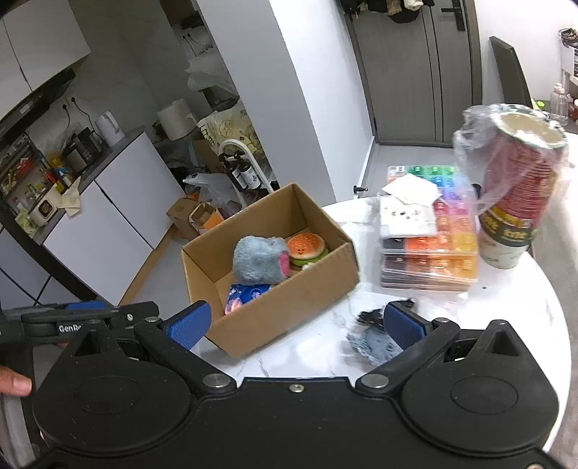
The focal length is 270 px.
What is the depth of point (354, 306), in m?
0.34
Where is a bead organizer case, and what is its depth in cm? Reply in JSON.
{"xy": [442, 261], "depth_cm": 29.8}
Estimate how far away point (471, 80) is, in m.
1.16
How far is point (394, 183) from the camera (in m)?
0.38
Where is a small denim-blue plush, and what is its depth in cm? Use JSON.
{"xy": [374, 344], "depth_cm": 28.2}
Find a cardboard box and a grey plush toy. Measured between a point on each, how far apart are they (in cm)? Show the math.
Cardboard box: pixel (288, 212), depth ≈ 42.3 cm
Grey plush toy: pixel (259, 259), depth ≈ 34.0 cm
Difference across the image ≈ 7.5 cm
Depth difference = 42.3 − 34.0 = 8.3 cm
Straight-line distance = √(difference across the image² + depth difference²) = √(7.5² + 8.3²) = 11.2 cm
